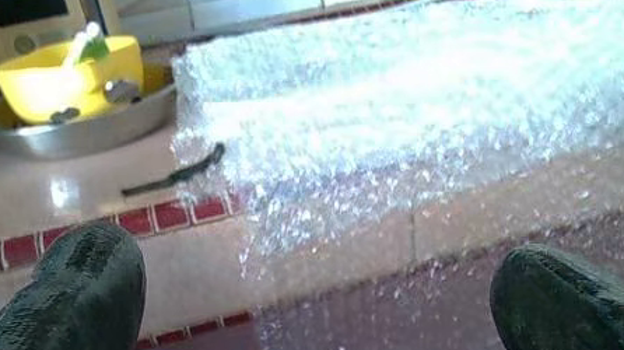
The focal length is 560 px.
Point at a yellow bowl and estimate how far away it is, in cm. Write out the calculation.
Pixel: (38, 88)
Edges: (0, 89), (143, 71)
Apparent span = √((143 - 0)² + (89 - 71)²) = 144 px
True span ≈ 10.5 cm
Depth = focal length · true span / apparent span = 560 · 10.5 / 144 = 40.8 cm
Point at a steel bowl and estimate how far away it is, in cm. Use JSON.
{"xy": [79, 137], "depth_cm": 38.7}
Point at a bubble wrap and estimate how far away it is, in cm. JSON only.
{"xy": [417, 114], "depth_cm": 32.8}
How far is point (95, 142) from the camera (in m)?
0.396
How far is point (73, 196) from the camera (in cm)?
34.0
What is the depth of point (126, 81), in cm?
41.3
